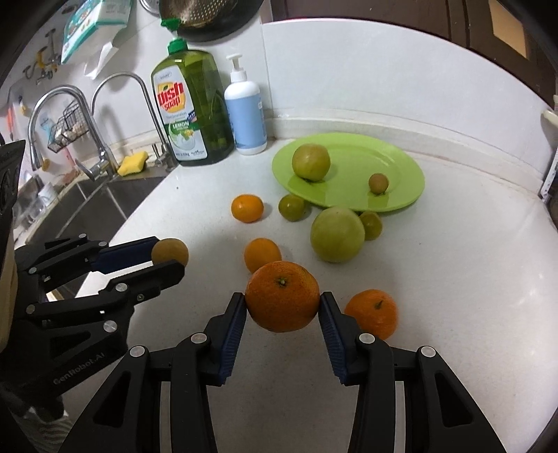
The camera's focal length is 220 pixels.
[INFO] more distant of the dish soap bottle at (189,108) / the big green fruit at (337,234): the dish soap bottle
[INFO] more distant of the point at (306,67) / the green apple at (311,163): the point at (306,67)
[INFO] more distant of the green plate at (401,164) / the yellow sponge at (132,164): the yellow sponge
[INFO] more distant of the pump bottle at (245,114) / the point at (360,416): the pump bottle at (245,114)
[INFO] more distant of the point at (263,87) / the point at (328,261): the point at (263,87)
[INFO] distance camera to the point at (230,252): 8.5 in
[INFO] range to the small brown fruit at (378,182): 9.2 in
